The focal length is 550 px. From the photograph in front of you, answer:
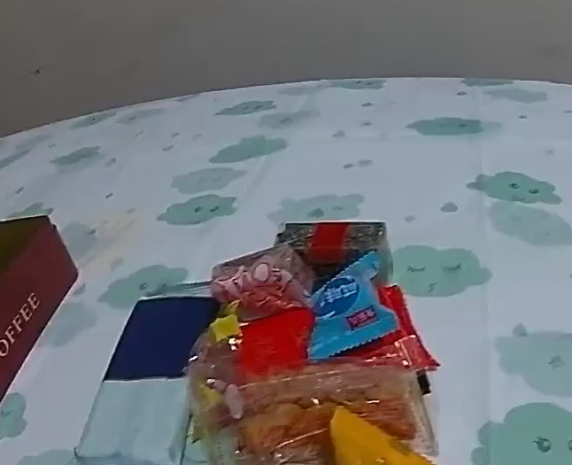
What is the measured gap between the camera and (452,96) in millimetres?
539

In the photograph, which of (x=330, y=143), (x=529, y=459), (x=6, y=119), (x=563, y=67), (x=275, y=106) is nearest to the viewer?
(x=529, y=459)

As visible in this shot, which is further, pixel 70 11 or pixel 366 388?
pixel 70 11

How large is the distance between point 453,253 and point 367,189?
0.338ft

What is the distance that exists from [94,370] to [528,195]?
1.023 ft

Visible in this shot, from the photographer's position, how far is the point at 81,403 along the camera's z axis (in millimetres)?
282

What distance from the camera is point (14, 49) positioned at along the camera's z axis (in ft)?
4.722

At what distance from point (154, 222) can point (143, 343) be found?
15.9cm

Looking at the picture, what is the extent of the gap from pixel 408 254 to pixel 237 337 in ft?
0.431

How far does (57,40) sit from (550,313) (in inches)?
59.69

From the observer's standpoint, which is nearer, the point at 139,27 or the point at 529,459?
the point at 529,459

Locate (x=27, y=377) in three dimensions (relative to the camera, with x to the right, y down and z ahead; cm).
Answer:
(-16.8, 8.1, 31.1)

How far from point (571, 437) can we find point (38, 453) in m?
0.272

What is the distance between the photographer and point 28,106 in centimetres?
153.2

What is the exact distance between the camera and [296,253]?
0.935 ft

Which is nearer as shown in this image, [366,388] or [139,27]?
[366,388]

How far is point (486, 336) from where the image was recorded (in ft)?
0.855

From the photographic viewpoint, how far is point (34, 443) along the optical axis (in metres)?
0.265

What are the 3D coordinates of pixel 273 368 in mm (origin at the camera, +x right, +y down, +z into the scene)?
(-6, 60, 236)

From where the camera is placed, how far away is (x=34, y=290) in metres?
0.342

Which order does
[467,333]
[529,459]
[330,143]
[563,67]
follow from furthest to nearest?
[563,67] → [330,143] → [467,333] → [529,459]

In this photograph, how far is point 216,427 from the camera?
0.210 meters

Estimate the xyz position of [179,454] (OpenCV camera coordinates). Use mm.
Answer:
(-50, 96, 226)
